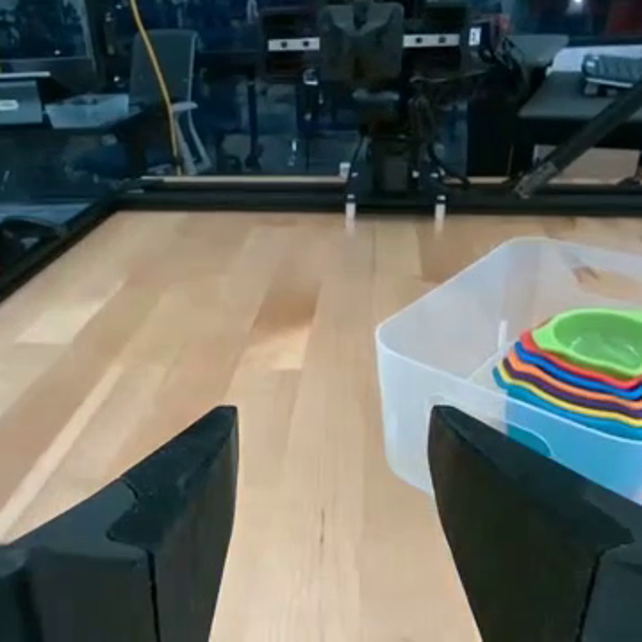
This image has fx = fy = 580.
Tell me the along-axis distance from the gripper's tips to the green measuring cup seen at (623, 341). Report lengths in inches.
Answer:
7.1 inches forward.
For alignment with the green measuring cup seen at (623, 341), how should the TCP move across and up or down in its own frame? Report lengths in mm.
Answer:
Go 167 millimeters to the right and 52 millimeters down.
